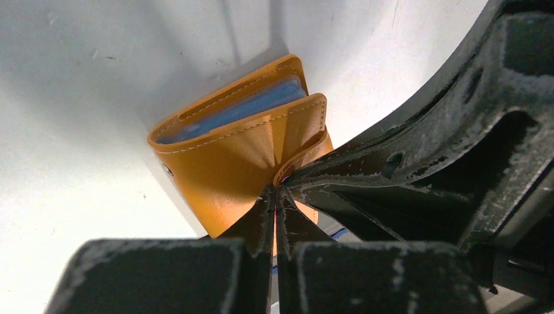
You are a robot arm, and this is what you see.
In this image, the depth of the spot at pixel 113,146 is roughly 4.3 inches.
In the real scene, the spot at pixel 151,99 and the spot at pixel 441,76 are separated by 4.0 inches, point to point.
Between the spot at pixel 398,129 and the spot at pixel 307,76, the object deeper in the scene is the spot at pixel 307,76.
From the viewpoint of this photo, the spot at pixel 151,99 is 4.2 inches away.
From the look of it, the spot at pixel 121,61 is 3.7 inches from the camera.
In camera coordinates, the spot at pixel 25,118 has a depth of 3.6 inches.
The distance from the camera to the spot at pixel 441,76 comes out to 3.3 inches.
The spot at pixel 113,146 lies at a distance from the spot at pixel 121,61 of about 1.3 inches.
